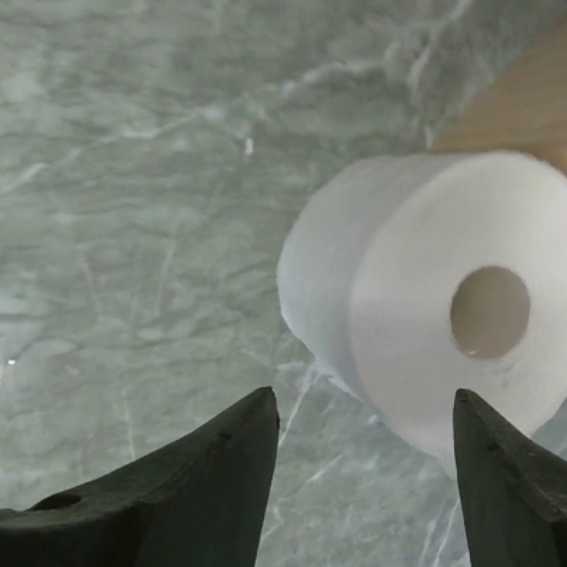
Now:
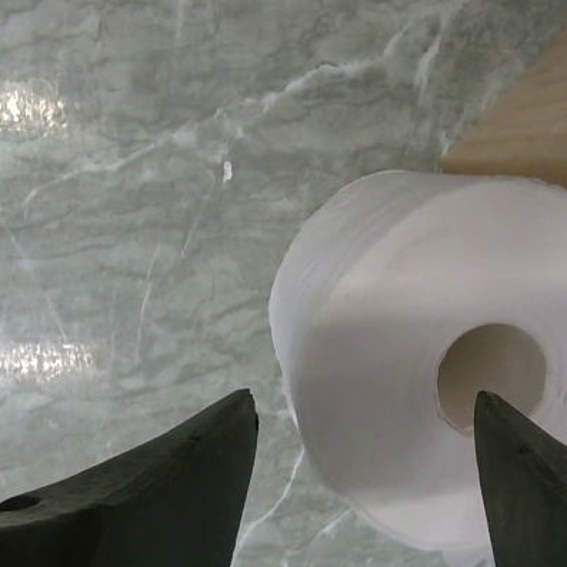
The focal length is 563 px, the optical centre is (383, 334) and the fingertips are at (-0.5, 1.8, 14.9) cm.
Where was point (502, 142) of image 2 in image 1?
[485, 134]
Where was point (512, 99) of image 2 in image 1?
[484, 103]
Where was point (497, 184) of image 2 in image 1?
[505, 155]
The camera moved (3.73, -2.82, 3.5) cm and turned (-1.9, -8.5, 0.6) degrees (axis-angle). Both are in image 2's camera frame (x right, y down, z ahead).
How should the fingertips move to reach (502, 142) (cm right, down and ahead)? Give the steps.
Match in image 1: (485, 134)
Lens distortion: small
Corrected for the turn = (485, 134) rotated by (1.9, 8.5, -0.6) degrees = (574, 103)
Shift in x = 574 − 502 = 72 px
Pixels from centre = 574 − 383 = 191 px
Depth = (focal length × move right − pixels from centre × move ahead) / shift = (563 × 3.73 − 191 × 3.5) / 72 = (2099.99 − 668.5) / 72 = 1431.49 / 72 = 19.9 cm
Right of the camera = (x − centre x) × depth / focal length = (502 − 383) × 19.9 / 563 = 4.2 cm
Down from the camera = (y − centre y) × depth / focal length = (142 − 334) × 19.9 / 563 = -6.8 cm
From the fingertips = (right, down, depth) − fingertips = (4.2, -6.8, 19.9) − (-0.5, 1.8, 14.9) = (4.7, -8.6, 5.0) cm
Between the fingers? no
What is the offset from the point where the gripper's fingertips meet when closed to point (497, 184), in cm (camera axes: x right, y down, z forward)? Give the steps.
Match in image 1: (505, 155)
Lens distortion: small
Corrected for the turn = (505, 155) rotated by (1.9, 8.5, -0.6) degrees = (596, 124)
Shift in x = 596 − 497 = 99 px
Pixels from centre = 596 − 383 = 213 px
Depth = (focal length × move right − pixels from centre × move ahead) / shift = (563 × 3.73 − 213 × 3.5) / 99 = (2099.99 − 745.5) / 99 = 1354.49 / 99 = 13.7 cm
Right of the camera = (x − centre x) × depth / focal length = (497 − 383) × 13.7 / 563 = 2.8 cm
Down from the camera = (y − centre y) × depth / focal length = (184 − 334) × 13.7 / 563 = -3.7 cm
From the fingertips = (right, down, depth) − fingertips = (2.8, -3.7, 13.7) − (-0.5, 1.8, 14.9) = (3.3, -5.5, -1.2) cm
Between the fingers? no
